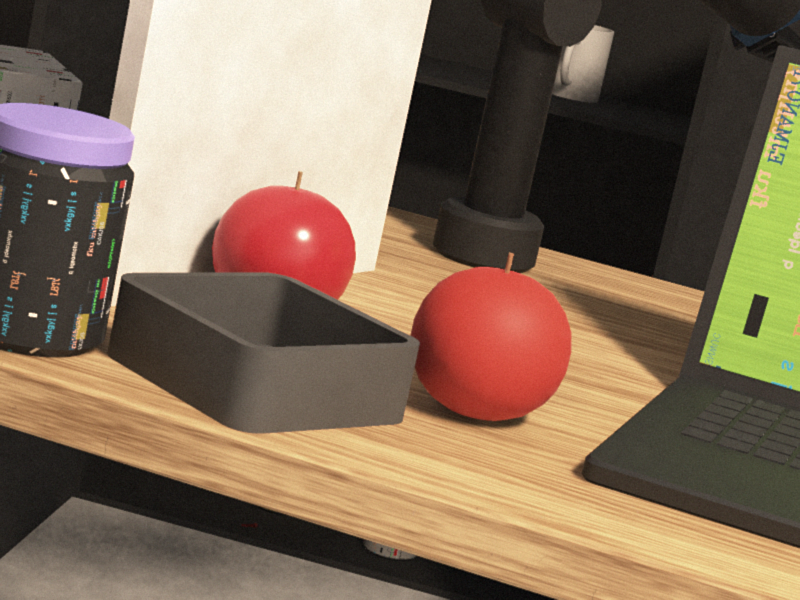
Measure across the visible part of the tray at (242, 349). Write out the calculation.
True span ≈ 14.9 cm
Edges: (112, 326), (411, 380)
Apparent span = √((411 - 112)² + (380 - 326)²) = 304 px
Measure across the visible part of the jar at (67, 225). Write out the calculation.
True span ≈ 12.2 cm
Edges: (67, 109), (67, 356)
Apparent span = 356 - 109 = 247 px
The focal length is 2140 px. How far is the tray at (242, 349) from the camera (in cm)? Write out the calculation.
Distance = focal length · true span / apparent span = 2140 · 14.9 / 304 = 104.9 cm
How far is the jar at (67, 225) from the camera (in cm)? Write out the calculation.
Distance = focal length · true span / apparent span = 2140 · 12.2 / 247 = 105.7 cm
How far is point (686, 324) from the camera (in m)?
1.39
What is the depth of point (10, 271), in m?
1.01
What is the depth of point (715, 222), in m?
2.24
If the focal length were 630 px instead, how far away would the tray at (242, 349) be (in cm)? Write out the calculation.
Distance = focal length · true span / apparent span = 630 · 14.9 / 304 = 30.9 cm
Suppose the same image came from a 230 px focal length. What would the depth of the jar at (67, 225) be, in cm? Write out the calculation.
Distance = focal length · true span / apparent span = 230 · 12.2 / 247 = 11.4 cm
